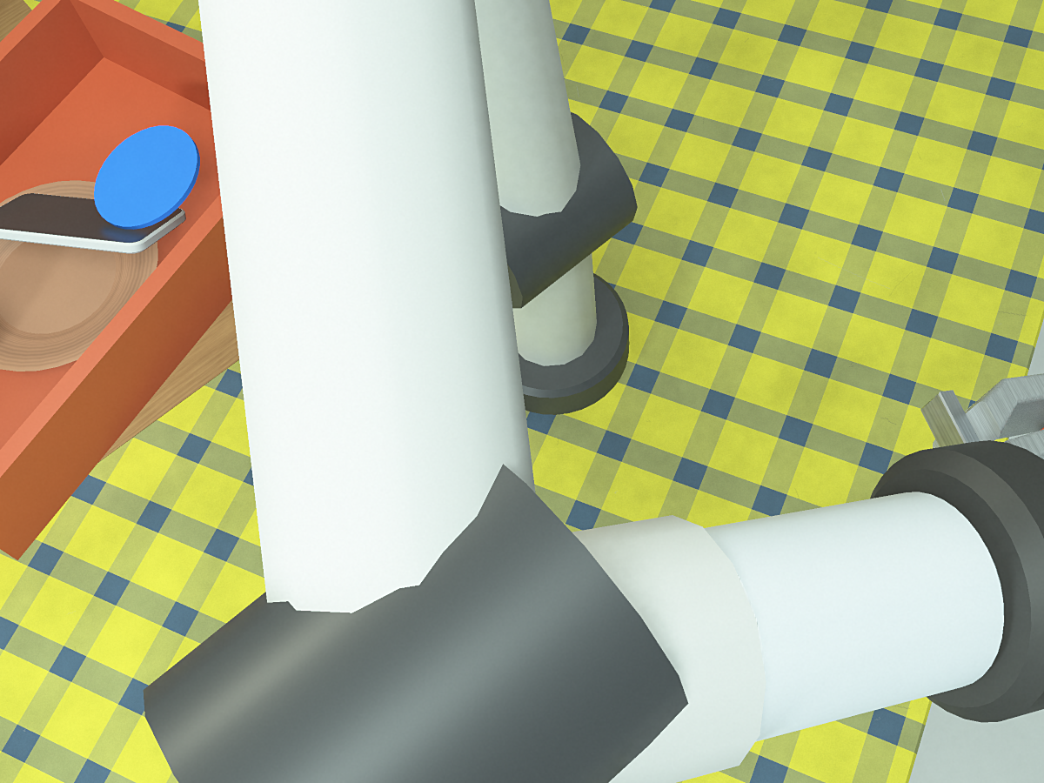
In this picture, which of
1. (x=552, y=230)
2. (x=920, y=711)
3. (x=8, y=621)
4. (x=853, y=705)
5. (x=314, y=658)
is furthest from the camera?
(x=8, y=621)

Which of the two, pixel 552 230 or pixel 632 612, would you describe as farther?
pixel 552 230

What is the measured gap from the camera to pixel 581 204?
652 millimetres

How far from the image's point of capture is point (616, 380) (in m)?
0.81

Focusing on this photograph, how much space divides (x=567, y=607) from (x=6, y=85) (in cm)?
85.4

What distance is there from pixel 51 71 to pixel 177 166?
0.639ft

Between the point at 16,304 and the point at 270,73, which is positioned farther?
the point at 16,304

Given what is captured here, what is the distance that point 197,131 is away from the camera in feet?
3.12

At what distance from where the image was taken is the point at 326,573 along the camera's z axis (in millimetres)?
235

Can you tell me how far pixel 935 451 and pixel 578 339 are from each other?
1.522 feet

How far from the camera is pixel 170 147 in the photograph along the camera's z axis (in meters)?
0.86

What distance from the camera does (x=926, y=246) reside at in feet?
2.78

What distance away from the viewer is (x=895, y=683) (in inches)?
11.25

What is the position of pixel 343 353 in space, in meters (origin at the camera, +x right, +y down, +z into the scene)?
(-0.035, -0.008, 0.234)

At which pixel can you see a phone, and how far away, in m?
(76, 224), 0.858 m

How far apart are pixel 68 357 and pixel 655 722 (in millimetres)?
709

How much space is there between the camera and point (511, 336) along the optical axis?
25.9cm

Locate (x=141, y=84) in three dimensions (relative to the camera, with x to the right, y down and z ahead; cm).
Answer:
(-31.6, -25.4, 98.0)
